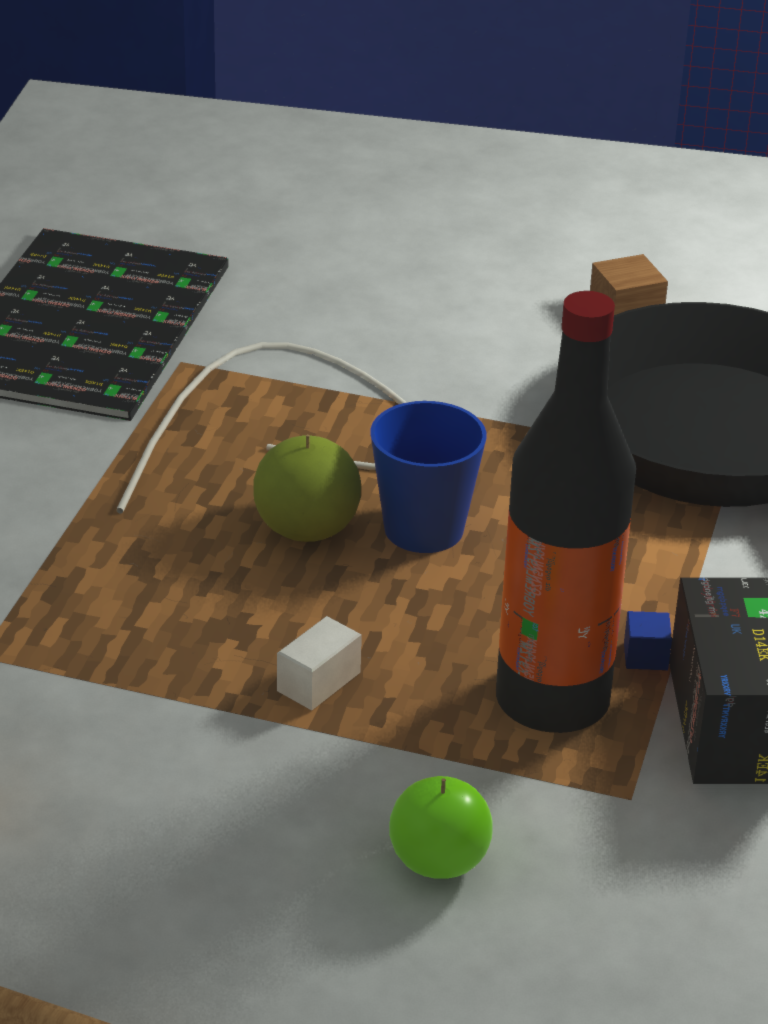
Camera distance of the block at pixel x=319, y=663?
roughly 1.51 m
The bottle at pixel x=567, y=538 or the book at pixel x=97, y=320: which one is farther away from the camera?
the book
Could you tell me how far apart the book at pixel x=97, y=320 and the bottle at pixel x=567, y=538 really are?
roughly 0.60 m
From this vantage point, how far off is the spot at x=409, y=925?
roughly 1.38 m
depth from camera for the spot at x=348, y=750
roughly 1.50 m
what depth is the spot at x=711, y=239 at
roughly 2.05 m
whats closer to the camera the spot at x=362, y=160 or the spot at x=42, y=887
the spot at x=42, y=887
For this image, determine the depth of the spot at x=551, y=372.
roughly 1.87 m
